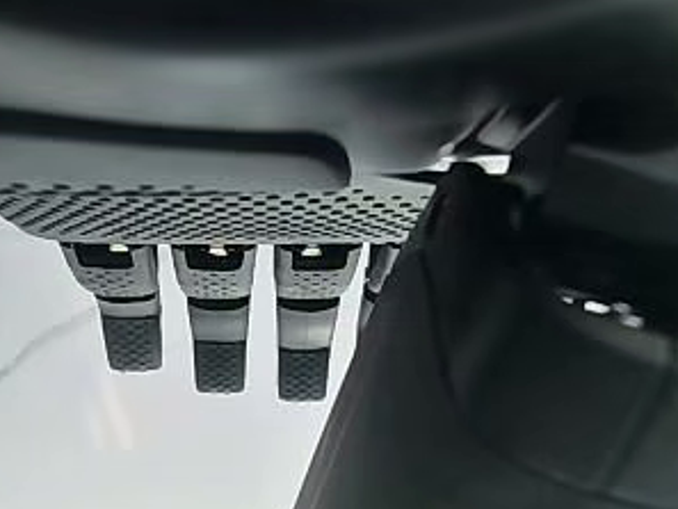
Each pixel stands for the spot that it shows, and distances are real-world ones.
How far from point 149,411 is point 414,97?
2.285ft

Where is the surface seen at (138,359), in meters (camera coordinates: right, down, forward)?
(-0.058, 0.030, 0.193)

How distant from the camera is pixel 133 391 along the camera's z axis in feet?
2.24

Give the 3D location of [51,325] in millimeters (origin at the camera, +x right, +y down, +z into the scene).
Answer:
(-271, 65, 625)

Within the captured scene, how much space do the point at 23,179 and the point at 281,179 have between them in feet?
0.09

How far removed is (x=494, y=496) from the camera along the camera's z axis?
59 mm

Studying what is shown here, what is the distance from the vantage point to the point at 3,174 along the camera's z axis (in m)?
0.07

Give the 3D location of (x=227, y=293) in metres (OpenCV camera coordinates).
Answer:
(-0.028, 0.010, 0.173)

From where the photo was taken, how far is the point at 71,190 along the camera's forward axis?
0.280ft

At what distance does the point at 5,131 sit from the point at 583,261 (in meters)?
0.05

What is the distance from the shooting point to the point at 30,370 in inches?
24.74

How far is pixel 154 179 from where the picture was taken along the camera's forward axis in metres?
0.07

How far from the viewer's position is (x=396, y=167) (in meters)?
0.07

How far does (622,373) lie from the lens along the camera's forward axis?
0.06 meters

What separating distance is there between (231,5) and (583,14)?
2.3 centimetres

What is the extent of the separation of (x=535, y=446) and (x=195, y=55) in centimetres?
4.0

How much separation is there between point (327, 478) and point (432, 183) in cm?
4.4

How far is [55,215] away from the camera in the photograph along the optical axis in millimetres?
106
